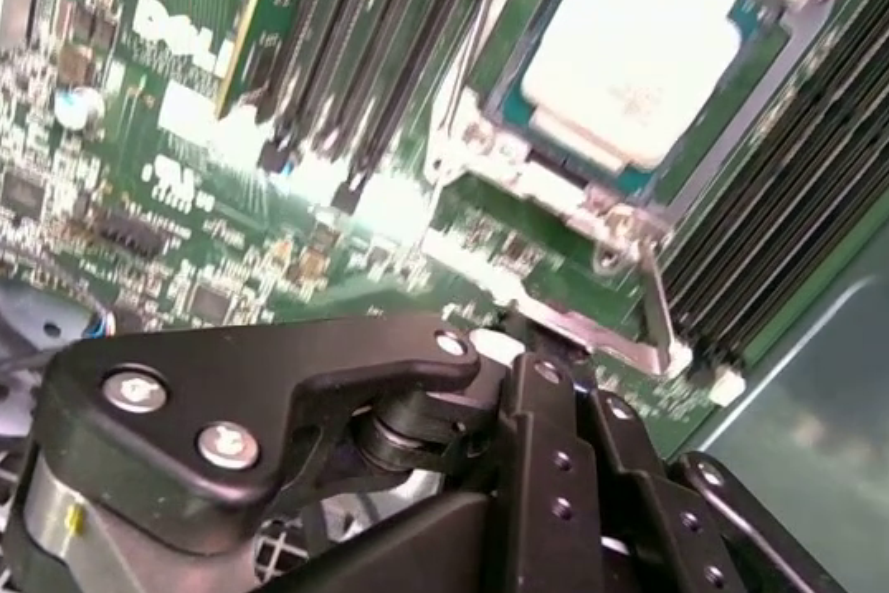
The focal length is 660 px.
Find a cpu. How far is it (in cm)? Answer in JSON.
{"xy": [633, 66], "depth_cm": 16.2}
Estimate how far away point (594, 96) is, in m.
0.17
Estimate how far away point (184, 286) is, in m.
0.20
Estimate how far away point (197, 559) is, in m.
0.07
